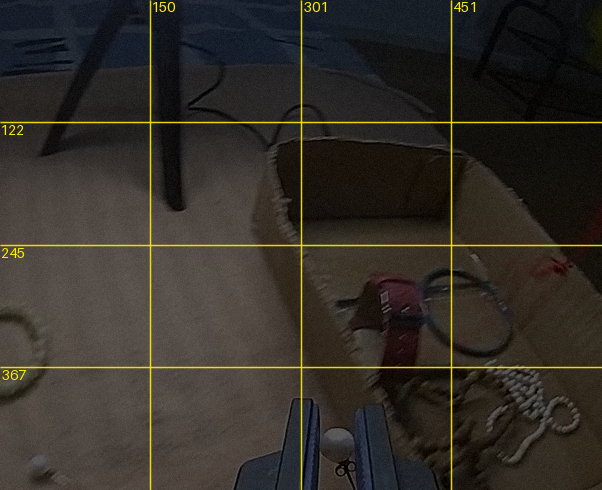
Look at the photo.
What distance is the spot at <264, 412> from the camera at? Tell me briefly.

Somewhere near 25.1 cm.

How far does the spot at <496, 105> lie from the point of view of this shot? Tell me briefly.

About 175.8 cm.

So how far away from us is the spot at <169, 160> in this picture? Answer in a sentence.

The depth is 35.6 cm.

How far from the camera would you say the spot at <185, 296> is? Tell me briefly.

Approximately 29.8 cm.

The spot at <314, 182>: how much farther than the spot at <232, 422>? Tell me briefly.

Close to 11.4 cm.

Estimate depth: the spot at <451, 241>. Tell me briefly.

About 39.4 cm from the camera.

